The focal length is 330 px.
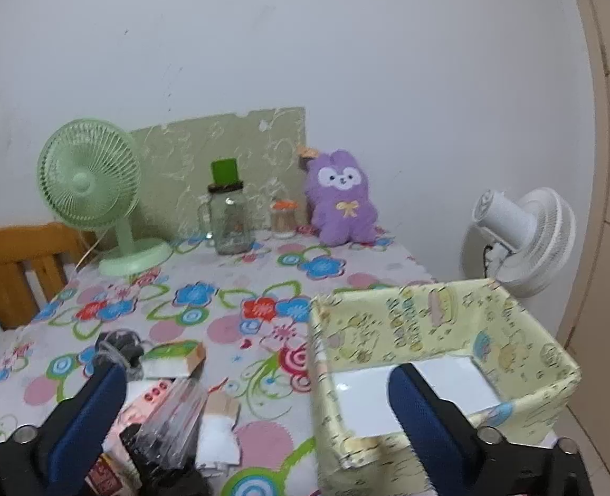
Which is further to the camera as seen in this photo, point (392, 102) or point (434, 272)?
point (434, 272)

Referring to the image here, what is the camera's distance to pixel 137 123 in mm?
646

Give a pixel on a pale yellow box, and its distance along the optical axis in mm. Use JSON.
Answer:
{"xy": [439, 330], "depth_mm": 301}

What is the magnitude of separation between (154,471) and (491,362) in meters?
0.32

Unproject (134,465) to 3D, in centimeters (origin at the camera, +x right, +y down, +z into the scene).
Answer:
(-12.9, 17.1, 18.8)

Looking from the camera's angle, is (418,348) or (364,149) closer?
(418,348)

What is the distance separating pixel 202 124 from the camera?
26.60 inches

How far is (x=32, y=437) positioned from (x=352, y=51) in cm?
81.2

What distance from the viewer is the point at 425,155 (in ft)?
2.51

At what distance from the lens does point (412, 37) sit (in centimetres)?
65.3

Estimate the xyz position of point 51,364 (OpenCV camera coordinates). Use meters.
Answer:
(-0.340, 0.156, 0.322)

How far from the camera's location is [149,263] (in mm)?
613

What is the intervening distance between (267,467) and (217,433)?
5.2cm

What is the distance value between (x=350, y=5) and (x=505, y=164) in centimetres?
59.6

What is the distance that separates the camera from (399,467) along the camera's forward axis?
0.15 meters

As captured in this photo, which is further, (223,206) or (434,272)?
(434,272)

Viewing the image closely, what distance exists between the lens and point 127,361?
0.28 m

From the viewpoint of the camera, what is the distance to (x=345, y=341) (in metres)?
0.29
